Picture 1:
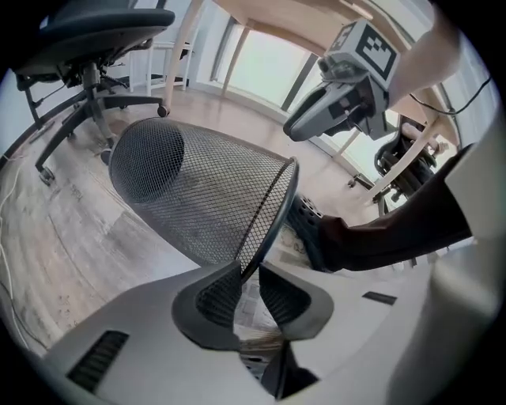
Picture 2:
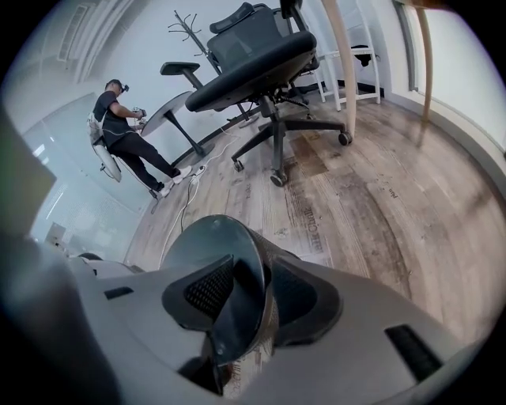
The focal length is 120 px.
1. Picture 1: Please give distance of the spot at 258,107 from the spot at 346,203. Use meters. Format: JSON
{"value_m": 1.084}
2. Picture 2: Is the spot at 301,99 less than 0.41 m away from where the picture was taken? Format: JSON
{"value": false}
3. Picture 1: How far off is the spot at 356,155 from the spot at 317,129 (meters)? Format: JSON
{"value_m": 1.693}
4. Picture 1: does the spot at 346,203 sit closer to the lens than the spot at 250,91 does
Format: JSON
{"value": true}
